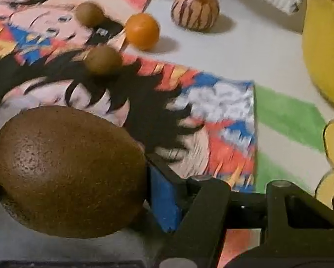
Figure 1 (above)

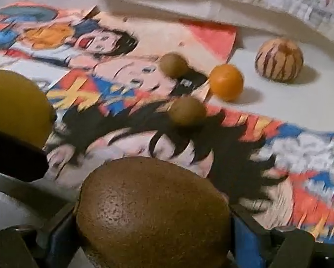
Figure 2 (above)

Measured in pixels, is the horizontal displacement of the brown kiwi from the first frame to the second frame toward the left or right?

right

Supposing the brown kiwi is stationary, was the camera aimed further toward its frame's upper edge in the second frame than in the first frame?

yes

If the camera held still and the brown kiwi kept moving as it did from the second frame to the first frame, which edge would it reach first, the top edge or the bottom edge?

the top edge

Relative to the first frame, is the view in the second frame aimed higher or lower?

higher

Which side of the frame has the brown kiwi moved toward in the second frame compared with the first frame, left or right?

right

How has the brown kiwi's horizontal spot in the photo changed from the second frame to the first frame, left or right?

left

